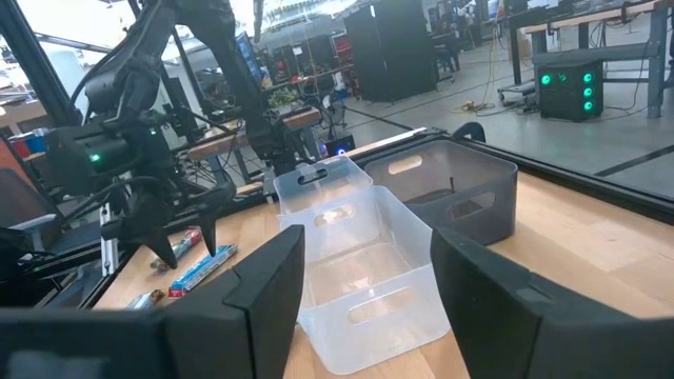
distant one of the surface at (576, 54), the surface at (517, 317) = the surface at (576, 54)
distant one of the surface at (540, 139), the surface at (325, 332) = the surface at (540, 139)
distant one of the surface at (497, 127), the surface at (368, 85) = the surface at (368, 85)
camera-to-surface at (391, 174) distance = 0.55 m
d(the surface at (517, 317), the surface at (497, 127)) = 4.25 m
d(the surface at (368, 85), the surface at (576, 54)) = 2.31 m
